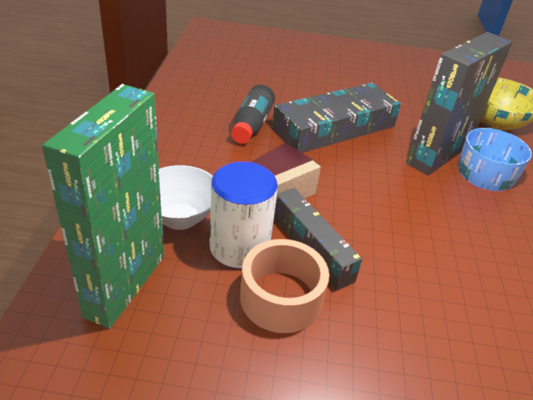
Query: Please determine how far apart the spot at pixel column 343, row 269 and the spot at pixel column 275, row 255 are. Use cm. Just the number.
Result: 7.9
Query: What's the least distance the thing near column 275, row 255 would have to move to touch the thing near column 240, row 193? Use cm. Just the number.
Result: 0.6
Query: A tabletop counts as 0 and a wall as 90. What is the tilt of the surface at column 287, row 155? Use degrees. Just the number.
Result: 0
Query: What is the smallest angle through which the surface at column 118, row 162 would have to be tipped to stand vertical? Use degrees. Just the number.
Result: 0
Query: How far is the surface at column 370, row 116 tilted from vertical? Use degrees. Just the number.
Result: 0
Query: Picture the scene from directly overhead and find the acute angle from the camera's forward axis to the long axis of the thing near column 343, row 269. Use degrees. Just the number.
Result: 35
